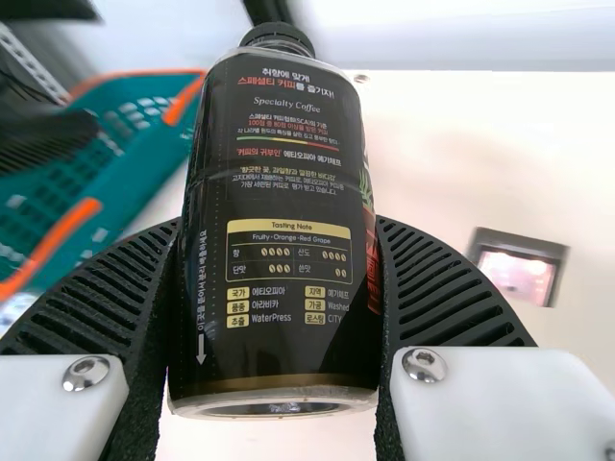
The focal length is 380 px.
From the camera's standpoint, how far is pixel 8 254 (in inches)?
21.09

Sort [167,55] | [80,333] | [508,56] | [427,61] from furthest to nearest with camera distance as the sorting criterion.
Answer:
[167,55], [427,61], [508,56], [80,333]

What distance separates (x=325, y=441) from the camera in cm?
24.5

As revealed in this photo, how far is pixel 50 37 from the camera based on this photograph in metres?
0.953

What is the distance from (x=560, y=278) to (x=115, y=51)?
96.1cm

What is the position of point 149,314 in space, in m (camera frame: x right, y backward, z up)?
(-0.034, -0.081, -0.018)

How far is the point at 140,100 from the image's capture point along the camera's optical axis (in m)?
0.652

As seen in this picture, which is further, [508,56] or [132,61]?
[132,61]

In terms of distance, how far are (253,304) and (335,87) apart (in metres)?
0.069

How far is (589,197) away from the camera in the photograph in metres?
0.280

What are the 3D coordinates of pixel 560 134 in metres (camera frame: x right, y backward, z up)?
(0.218, -0.321, 0.082)

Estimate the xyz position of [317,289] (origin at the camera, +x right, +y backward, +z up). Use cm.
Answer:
(0.2, -8.8, -1.4)

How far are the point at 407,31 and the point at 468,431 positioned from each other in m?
0.504

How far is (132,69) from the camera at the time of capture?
88.3cm

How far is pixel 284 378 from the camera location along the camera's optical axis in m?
0.080

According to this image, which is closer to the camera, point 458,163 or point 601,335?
point 601,335

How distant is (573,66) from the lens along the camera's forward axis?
39.8 centimetres

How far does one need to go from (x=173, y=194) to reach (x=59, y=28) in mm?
749

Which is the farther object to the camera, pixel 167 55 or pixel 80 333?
pixel 167 55

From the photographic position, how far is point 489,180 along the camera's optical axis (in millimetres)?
319

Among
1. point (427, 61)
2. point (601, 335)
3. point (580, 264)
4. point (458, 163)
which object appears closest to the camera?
point (601, 335)

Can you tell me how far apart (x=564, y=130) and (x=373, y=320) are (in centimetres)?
32.6

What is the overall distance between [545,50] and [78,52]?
3.384 feet
